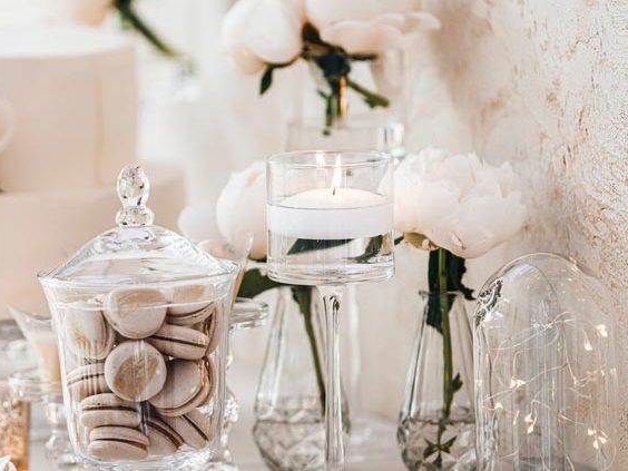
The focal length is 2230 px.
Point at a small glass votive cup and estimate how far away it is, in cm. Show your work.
Pixel: (330, 217)
Endpoints: (326, 284), (333, 150)
Apparent size = √((333 - 326)² + (284 - 150)²) = 134 px
True size ≈ 8.9 cm
Depth = focal length · true size / apparent size = 2230 · 8.9 / 134 = 148.1 cm
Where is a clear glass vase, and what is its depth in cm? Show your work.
Pixel: (351, 109)
Endpoints: (288, 126), (404, 94)
Apparent size = √((404 - 288)² + (126 - 94)²) = 120 px
True size ≈ 9.6 cm
Depth = focal length · true size / apparent size = 2230 · 9.6 / 120 = 178.4 cm
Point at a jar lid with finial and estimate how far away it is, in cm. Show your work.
Pixel: (137, 247)
Endpoints: (39, 276), (233, 263)
Apparent size = √((233 - 39)² + (276 - 263)²) = 194 px
True size ≈ 13.1 cm
Depth = focal length · true size / apparent size = 2230 · 13.1 / 194 = 150.6 cm
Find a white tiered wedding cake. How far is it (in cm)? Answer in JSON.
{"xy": [28, 170], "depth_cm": 183.6}
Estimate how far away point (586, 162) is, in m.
1.563
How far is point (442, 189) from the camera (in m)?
1.543
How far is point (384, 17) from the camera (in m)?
1.665
